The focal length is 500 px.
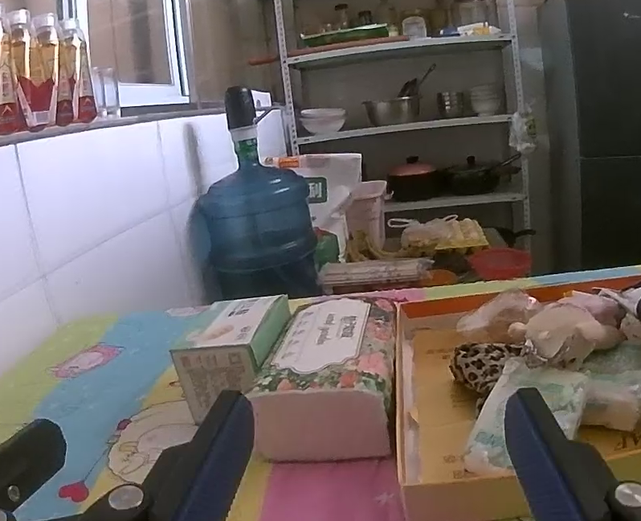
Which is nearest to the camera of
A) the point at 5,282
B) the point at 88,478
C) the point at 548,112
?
the point at 88,478

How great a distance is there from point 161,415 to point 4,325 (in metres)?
0.318

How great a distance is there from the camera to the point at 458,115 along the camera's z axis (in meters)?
2.150

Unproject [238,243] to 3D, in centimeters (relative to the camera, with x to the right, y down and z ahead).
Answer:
(-19.1, -4.0, 114.4)

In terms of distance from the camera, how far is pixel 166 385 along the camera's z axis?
1.364ft

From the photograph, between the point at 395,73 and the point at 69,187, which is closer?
the point at 69,187

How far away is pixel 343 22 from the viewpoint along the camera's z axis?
2.150 meters

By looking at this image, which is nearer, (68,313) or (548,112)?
(68,313)

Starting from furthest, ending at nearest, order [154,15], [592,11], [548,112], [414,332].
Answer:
[548,112] → [592,11] → [154,15] → [414,332]

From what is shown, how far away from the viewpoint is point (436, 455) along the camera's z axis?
0.877ft

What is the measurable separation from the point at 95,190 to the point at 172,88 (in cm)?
61.9

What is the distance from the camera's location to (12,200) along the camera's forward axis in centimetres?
56.3

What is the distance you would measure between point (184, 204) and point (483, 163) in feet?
4.919

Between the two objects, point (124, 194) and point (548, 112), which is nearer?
point (124, 194)

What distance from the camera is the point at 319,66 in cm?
216.5

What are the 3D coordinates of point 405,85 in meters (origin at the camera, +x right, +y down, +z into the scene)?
(0.383, -0.823, 2.194)

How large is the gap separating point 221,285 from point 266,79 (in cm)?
127.7

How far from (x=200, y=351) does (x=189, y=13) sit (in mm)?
1264

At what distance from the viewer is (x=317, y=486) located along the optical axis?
0.877 feet

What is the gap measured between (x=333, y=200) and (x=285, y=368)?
4.005ft

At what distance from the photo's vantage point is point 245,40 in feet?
6.666

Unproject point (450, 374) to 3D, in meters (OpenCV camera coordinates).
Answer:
(0.095, 0.085, 0.351)

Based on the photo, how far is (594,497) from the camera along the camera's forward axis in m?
0.068
